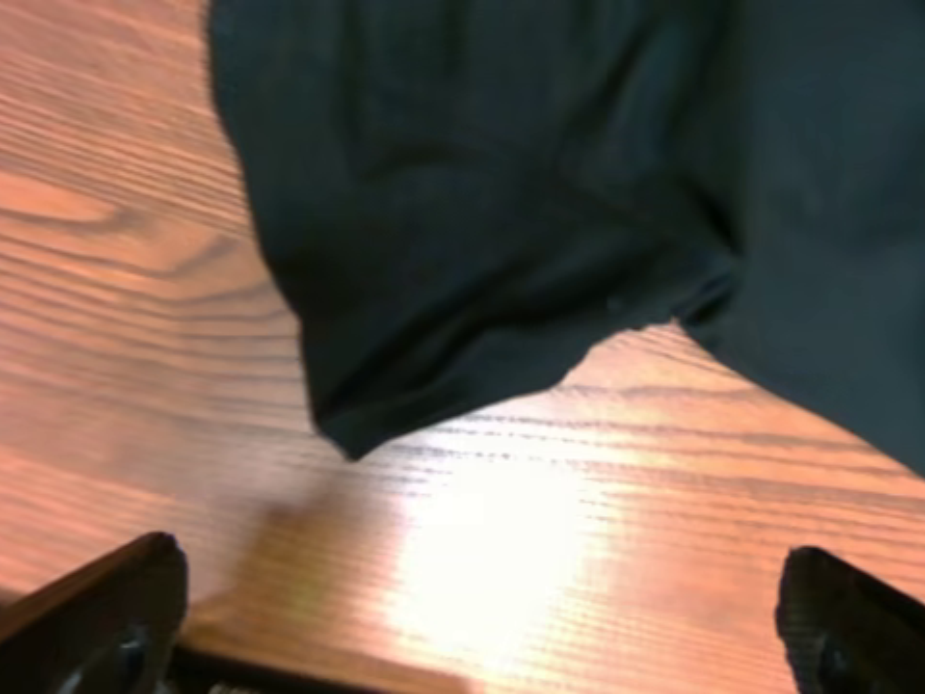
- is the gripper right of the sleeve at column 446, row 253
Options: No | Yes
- Yes
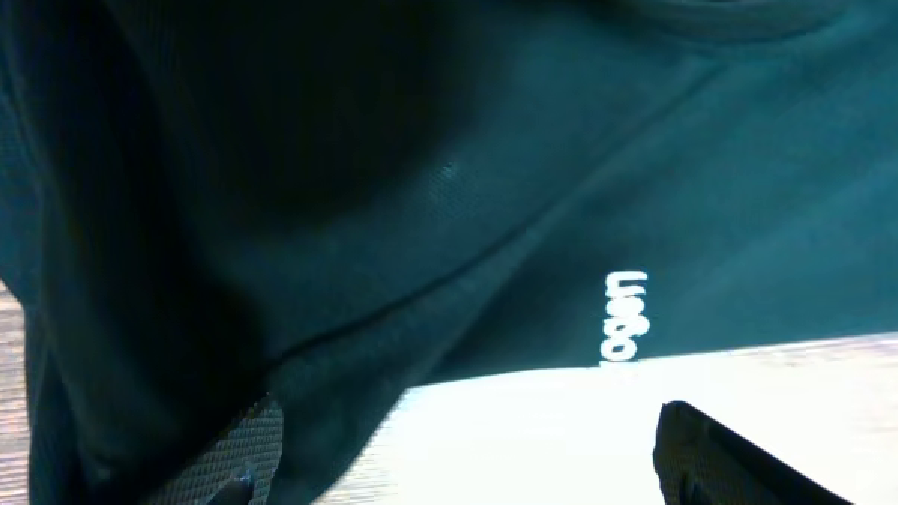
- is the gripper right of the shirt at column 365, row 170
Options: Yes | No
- Yes
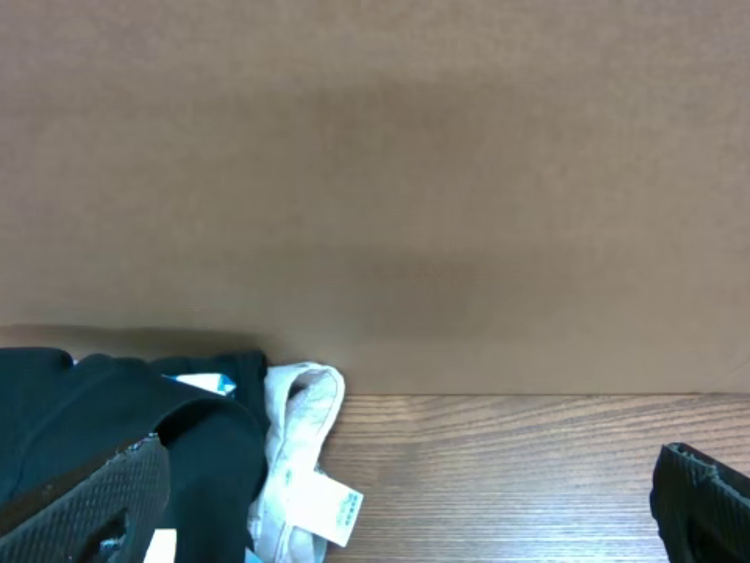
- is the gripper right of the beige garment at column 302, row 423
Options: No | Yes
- Yes
